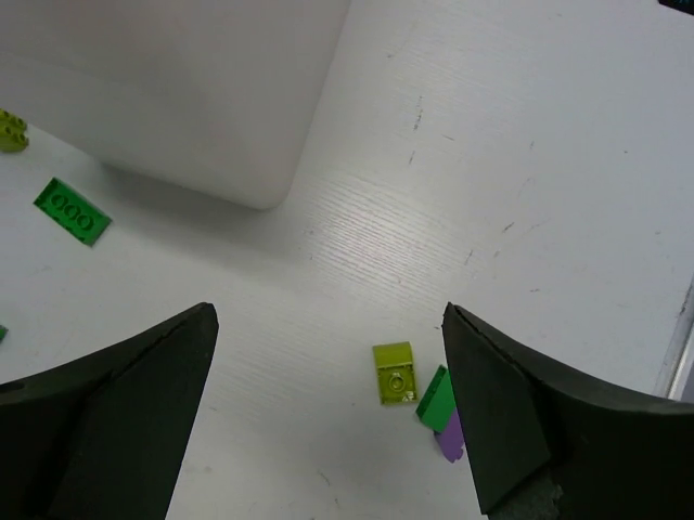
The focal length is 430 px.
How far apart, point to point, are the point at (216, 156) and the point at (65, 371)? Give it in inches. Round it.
8 in
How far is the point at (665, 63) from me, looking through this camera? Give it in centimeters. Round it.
39 cm
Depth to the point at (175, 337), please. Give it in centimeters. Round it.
12 cm
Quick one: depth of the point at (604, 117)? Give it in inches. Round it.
15 in
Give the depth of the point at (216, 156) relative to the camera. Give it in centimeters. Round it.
26 cm
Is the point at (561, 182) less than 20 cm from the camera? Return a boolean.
false
